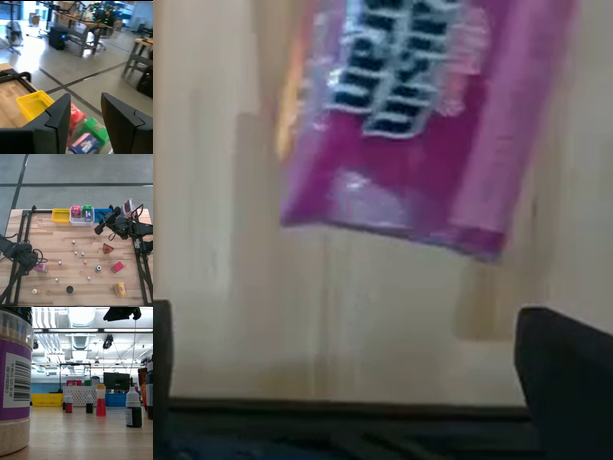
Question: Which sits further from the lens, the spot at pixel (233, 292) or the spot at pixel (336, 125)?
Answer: The spot at pixel (233, 292).

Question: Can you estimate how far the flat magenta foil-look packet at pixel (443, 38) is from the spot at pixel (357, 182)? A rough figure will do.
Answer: Roughly 0.03 meters.

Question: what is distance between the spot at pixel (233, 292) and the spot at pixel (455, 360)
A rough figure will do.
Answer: Roughly 0.09 meters.

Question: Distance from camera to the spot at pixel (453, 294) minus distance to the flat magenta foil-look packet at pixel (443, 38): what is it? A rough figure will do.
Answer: Roughly 0.16 meters.

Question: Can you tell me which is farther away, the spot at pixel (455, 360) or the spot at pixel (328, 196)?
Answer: The spot at pixel (455, 360).

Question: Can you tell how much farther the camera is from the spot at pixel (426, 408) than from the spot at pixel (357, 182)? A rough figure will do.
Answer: Roughly 0.16 meters.

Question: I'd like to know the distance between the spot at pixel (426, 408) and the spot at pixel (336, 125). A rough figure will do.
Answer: Roughly 0.19 meters.

